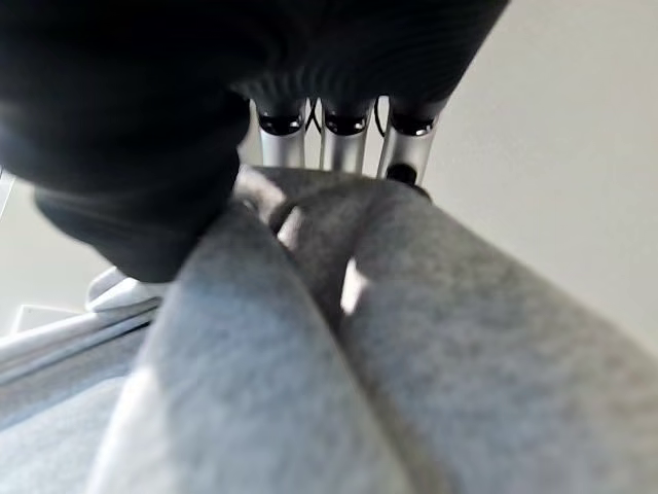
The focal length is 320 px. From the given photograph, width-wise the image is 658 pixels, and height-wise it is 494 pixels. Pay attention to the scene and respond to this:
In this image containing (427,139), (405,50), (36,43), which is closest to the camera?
(36,43)

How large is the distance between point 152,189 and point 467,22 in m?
0.068

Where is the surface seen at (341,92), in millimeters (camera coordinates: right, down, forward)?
(7, -43, 82)

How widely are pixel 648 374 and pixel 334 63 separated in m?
0.080

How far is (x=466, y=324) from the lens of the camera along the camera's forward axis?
0.060 metres

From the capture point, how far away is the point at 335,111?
119mm

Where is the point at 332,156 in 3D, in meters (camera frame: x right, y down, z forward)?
(0.008, -0.044, 0.136)

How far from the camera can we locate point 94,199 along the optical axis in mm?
61

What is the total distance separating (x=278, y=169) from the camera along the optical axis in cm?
10.5

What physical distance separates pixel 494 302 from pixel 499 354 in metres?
0.011

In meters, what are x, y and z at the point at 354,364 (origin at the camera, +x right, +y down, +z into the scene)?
(0.008, 0.020, 0.064)

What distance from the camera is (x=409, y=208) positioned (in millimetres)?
85

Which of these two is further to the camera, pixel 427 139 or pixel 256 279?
pixel 427 139

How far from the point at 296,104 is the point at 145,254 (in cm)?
7.3

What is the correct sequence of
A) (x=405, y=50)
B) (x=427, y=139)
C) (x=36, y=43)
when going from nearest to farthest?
1. (x=36, y=43)
2. (x=405, y=50)
3. (x=427, y=139)

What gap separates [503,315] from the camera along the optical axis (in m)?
0.060

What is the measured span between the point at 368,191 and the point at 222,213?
4.2 centimetres

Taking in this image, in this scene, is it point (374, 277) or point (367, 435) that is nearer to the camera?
point (367, 435)

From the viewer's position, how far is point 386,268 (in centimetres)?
7.3

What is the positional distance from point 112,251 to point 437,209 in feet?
0.265

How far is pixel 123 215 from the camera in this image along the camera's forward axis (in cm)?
6.7

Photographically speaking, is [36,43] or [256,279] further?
[256,279]

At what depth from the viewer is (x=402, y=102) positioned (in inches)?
3.98
